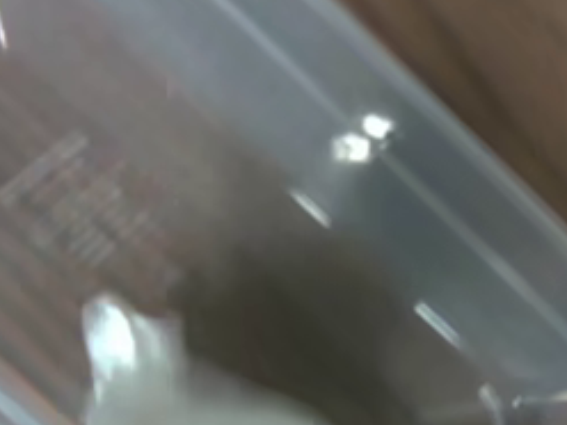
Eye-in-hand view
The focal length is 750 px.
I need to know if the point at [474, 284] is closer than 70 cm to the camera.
yes
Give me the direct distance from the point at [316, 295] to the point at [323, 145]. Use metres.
about 0.057 m
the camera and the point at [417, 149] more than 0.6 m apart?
no
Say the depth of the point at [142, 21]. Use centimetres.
about 30.7 cm
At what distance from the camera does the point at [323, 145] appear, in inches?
about 11.4 in
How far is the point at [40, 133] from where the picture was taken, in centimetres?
about 28.7 cm
